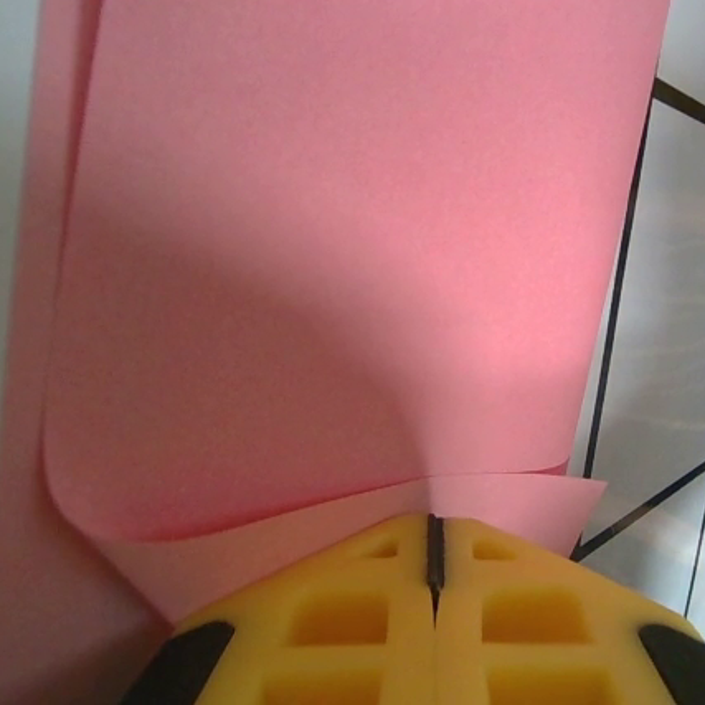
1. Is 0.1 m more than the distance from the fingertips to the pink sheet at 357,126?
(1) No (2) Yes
2
